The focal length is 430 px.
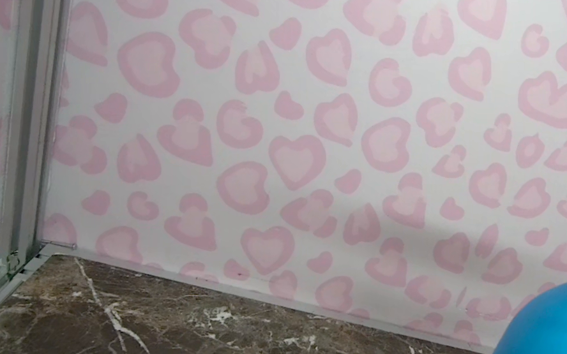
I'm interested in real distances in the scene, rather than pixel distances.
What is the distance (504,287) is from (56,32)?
26.12 inches

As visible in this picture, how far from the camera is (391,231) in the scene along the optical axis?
0.601 meters

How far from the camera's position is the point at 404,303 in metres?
0.643

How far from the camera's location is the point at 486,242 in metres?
0.595

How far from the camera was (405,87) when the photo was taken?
1.729ft

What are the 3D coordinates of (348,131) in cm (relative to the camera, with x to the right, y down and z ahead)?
(8.8, -5.5, 55.4)

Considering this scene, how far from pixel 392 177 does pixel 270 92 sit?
7.56 inches

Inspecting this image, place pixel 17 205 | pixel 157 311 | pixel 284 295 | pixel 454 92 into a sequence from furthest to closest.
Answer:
pixel 284 295 > pixel 17 205 > pixel 157 311 > pixel 454 92

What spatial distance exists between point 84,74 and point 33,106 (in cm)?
6.0

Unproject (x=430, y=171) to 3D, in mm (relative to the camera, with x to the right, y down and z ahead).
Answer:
(204, -6, 564)

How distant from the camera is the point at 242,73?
1.771 ft

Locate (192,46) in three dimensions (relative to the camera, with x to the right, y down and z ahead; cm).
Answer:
(-9.9, -14.3, 53.4)

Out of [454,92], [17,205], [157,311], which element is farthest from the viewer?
[17,205]

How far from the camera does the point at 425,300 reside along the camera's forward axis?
639 millimetres

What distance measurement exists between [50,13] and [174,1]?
11.9cm

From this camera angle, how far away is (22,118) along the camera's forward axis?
55.3 centimetres

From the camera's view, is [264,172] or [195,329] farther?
[264,172]

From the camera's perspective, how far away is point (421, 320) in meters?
0.652

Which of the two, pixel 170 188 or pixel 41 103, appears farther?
pixel 170 188

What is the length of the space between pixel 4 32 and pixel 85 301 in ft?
0.911

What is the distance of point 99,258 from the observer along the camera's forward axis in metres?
0.621

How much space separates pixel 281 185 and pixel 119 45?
0.241 metres
